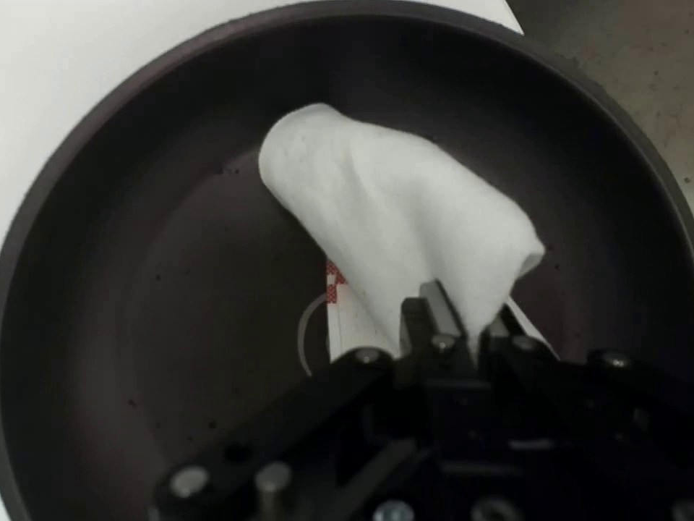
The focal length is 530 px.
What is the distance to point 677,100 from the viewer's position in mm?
1126

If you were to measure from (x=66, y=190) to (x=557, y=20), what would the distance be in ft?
3.759

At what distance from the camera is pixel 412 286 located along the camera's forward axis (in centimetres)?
17.0

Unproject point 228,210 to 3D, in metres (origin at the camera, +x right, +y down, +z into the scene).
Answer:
(-0.059, -0.025, 0.266)

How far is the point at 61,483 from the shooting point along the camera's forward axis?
233 mm

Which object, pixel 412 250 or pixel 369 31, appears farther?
pixel 369 31

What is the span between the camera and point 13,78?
0.843 ft

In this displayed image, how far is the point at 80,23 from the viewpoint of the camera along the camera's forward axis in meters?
0.257

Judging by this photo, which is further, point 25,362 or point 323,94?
point 323,94

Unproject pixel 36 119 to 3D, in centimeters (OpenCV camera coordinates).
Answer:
(-15.1, -6.9, 26.0)

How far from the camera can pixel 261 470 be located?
0.290 feet

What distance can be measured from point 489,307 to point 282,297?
14.6 centimetres

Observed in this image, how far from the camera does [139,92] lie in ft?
0.691

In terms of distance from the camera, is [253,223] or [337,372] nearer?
[337,372]

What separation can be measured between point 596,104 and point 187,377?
0.754 feet

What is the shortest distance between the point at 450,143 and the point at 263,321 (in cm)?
13.2

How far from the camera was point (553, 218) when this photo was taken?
268 mm
